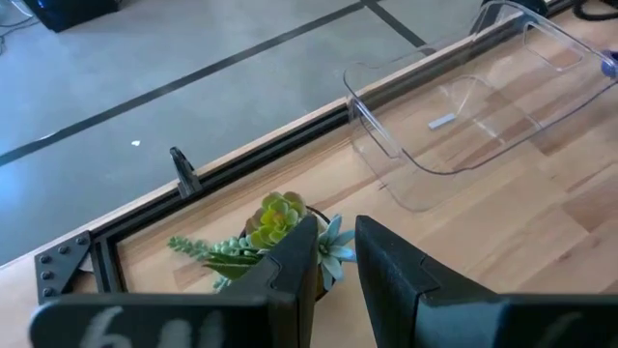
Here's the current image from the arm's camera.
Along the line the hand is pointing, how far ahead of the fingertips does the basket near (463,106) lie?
35.2 cm
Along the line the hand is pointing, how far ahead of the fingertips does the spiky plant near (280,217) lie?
16.3 cm
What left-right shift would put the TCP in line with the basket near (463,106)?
Right 20.5 cm
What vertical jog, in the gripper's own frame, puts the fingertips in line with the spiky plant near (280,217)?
Down 8.0 cm
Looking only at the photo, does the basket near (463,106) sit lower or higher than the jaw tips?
Higher
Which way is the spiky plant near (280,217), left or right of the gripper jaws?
Left
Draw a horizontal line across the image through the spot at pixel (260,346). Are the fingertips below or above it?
Above
